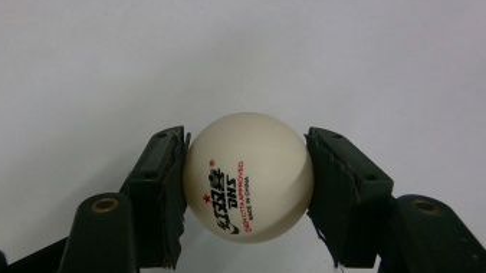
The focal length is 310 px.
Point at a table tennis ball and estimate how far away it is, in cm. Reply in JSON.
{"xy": [248, 167], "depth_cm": 7.5}
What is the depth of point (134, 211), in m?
0.076
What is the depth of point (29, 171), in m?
0.154
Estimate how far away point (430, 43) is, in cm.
20.0
